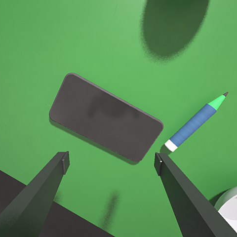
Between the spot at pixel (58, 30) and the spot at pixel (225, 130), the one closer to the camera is the spot at pixel (58, 30).
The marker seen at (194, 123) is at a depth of 203 mm.
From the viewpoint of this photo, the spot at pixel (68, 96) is 196 mm away.
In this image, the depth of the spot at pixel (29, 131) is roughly 216 mm.
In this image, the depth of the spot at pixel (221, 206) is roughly 217 mm.
